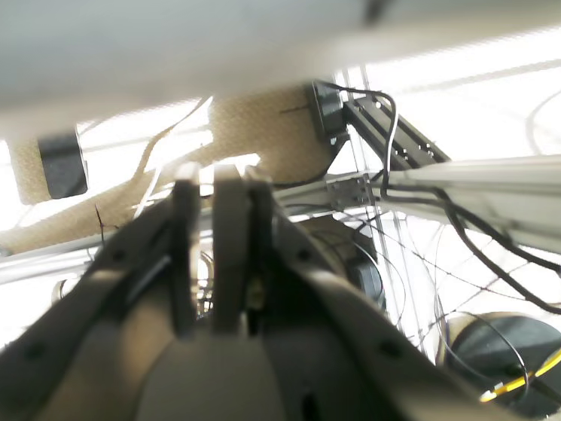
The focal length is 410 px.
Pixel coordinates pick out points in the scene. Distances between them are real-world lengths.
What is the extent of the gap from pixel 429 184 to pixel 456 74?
1.547ft

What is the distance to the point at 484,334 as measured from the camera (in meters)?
0.86

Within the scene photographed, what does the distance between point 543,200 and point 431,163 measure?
24.4 cm

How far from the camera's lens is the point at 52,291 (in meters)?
0.80

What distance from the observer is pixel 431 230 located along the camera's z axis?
2.786 feet

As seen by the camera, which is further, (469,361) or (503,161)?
(469,361)

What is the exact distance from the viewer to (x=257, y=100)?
802 millimetres

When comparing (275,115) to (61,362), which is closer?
(61,362)

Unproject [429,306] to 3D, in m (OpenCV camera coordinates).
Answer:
(0.279, 0.186, 0.838)

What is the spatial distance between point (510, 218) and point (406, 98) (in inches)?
21.43

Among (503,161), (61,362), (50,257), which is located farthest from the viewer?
(50,257)

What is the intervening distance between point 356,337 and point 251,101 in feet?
2.54

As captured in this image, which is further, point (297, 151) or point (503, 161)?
point (297, 151)

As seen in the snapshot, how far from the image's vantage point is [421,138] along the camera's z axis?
605 millimetres

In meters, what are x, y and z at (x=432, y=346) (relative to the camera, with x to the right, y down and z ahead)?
(0.286, 0.263, 0.838)

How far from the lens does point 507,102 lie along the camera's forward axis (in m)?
0.86

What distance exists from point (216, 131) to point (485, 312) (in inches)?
25.02

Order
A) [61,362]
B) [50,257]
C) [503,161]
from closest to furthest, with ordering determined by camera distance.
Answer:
[61,362], [503,161], [50,257]

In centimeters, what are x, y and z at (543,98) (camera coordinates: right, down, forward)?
(48.7, -21.2, 85.7)

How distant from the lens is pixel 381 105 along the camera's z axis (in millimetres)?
708

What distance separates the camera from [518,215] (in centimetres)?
34.9

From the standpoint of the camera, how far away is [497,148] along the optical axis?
861 millimetres
